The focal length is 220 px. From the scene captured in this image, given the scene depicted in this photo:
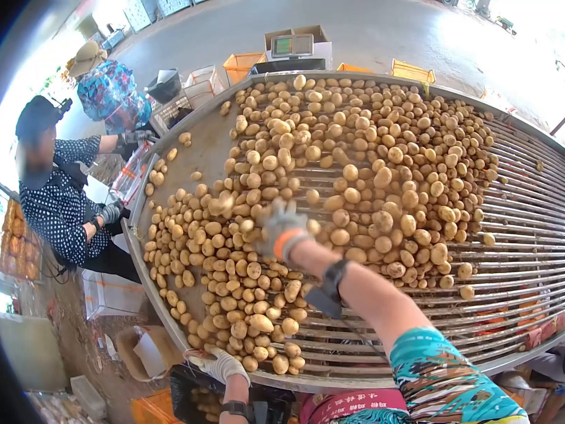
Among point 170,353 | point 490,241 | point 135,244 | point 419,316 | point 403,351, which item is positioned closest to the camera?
point 403,351

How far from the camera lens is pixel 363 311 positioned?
0.283 metres

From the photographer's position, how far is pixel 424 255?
1.396 ft

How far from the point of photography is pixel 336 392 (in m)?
0.352

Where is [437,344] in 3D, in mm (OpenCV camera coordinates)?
(164, 144, 156)

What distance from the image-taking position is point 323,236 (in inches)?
20.01

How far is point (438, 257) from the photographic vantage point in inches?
15.72

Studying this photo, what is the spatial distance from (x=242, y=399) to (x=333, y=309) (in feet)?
0.912

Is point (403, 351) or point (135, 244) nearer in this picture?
point (403, 351)

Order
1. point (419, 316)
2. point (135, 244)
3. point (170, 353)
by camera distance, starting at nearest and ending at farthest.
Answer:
1. point (419, 316)
2. point (135, 244)
3. point (170, 353)

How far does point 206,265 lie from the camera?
0.546m

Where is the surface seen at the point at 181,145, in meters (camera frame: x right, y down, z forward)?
(-0.411, -0.267, 0.777)

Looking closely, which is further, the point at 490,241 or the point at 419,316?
the point at 490,241

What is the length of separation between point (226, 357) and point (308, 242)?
338 millimetres

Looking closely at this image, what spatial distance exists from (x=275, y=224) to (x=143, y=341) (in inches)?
56.50

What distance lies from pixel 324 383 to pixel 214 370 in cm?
26.0

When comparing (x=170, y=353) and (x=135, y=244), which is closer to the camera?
(x=135, y=244)

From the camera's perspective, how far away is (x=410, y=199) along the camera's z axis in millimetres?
459

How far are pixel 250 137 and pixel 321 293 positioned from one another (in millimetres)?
554

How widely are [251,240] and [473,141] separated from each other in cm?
77.7

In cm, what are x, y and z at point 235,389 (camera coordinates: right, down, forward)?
(-11.3, 36.6, 33.5)

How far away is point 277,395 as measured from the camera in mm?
516

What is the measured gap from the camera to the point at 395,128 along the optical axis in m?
0.564
